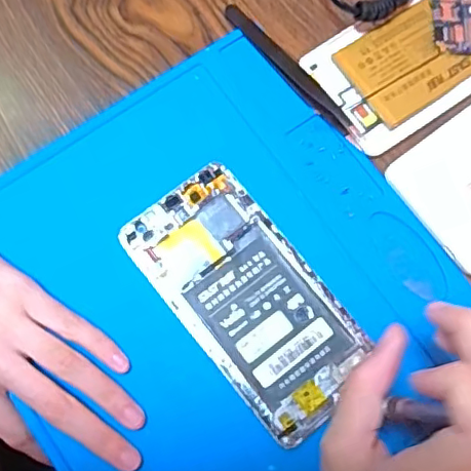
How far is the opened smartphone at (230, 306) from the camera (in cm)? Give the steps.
Opposite edges: (152, 204), (328, 419)
True span across the view ≈ 14.6 cm
Apparent span = √((328 − 152)² + (419 − 204)²) = 278 px
Focal length ≈ 590 px
Distance from the camera = focal length × true span / apparent span = 590 × 14.6 / 278 = 31.0 cm
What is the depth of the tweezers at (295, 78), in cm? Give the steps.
Opposite edges: (226, 6), (350, 128)
True span across the view ≈ 10.0 cm
Apparent span = √((350 − 226)² + (128 − 6)²) = 174 px
Distance from the camera = focal length × true span / apparent span = 590 × 10.0 / 174 = 33.9 cm
